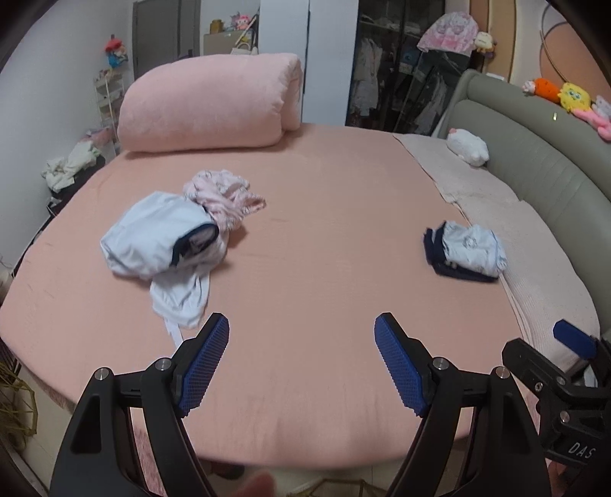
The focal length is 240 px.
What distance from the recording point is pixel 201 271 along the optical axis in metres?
0.42

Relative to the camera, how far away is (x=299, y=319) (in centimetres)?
37.8

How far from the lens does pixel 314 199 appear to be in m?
0.63

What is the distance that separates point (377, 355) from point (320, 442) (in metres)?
0.16

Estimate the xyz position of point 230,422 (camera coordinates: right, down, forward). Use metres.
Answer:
(-0.095, 0.229, 0.248)

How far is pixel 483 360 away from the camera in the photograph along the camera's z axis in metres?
0.31

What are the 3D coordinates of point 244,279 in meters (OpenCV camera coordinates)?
(-0.105, 0.049, 0.429)

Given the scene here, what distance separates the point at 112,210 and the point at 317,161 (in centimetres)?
73.1

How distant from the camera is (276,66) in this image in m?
0.66

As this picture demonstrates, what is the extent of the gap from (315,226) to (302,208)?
0.08 metres

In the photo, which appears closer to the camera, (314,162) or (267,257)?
(267,257)

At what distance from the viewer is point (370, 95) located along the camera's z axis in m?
1.68

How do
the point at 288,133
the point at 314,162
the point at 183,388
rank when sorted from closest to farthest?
1. the point at 183,388
2. the point at 314,162
3. the point at 288,133

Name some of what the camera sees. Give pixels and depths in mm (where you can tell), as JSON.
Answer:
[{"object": "grey padded headboard", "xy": [535, 152]}, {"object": "pale blue garment", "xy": [152, 239], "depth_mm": 342}, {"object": "pink patterned garment", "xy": [224, 198]}, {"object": "white plush toy", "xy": [467, 146], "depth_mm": 846}, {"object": "bed", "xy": [325, 267], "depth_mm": 462}, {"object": "rolled pink duvet", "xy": [206, 102], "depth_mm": 681}]

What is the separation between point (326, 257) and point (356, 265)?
0.214 ft

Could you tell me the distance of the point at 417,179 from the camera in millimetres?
787

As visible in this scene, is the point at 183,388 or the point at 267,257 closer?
the point at 183,388

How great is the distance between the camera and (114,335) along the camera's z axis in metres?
0.30
